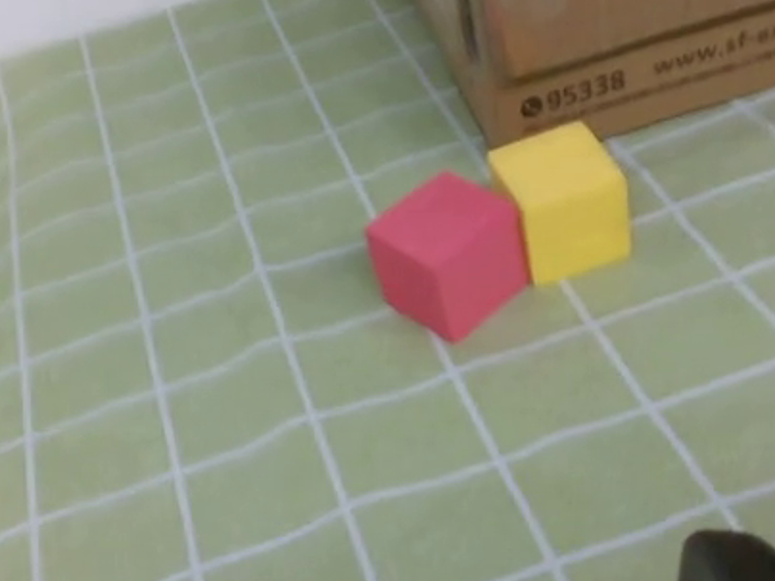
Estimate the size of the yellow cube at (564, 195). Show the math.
Actual size ≈ 4.9 cm
Opposite edges: (543, 132), (590, 268)
Apparent size = sqrt((590 - 543)^2 + (268 - 132)^2) = 144 px
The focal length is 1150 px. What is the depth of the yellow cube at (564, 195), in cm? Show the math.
Distance = focal length * actual size / apparent size = 1150 * 4.9 / 144 = 39.1 cm
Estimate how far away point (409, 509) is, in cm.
34.1
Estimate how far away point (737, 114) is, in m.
0.438
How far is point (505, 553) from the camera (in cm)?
32.3
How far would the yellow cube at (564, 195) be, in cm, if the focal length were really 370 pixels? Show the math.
Distance = focal length * actual size / apparent size = 370 * 4.9 / 144 = 12.6 cm
